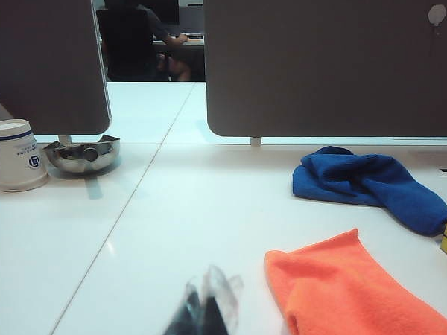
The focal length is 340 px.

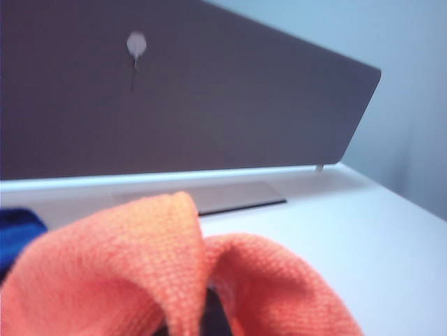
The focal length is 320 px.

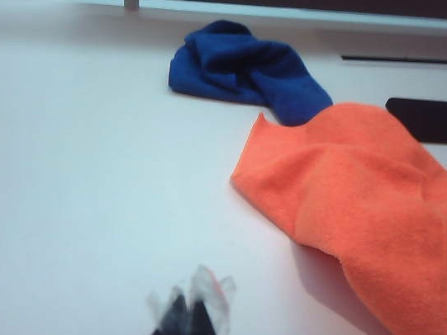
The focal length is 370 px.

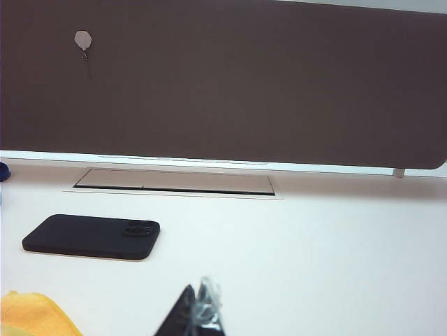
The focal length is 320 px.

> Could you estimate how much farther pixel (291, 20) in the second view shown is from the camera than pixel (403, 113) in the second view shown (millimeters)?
247mm
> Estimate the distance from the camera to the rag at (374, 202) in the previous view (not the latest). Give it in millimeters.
282mm
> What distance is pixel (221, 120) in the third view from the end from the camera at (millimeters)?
676mm
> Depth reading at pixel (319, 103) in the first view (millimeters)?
663mm
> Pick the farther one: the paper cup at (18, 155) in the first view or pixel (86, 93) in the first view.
pixel (86, 93) in the first view
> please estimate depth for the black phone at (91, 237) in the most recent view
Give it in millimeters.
425mm
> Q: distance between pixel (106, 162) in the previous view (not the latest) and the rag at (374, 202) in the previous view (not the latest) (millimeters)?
242mm
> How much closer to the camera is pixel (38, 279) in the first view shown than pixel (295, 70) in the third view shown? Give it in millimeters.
129mm
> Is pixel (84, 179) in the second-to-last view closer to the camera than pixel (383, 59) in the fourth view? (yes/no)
yes
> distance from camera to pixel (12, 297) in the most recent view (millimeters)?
301mm
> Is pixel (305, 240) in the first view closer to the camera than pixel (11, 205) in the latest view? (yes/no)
yes
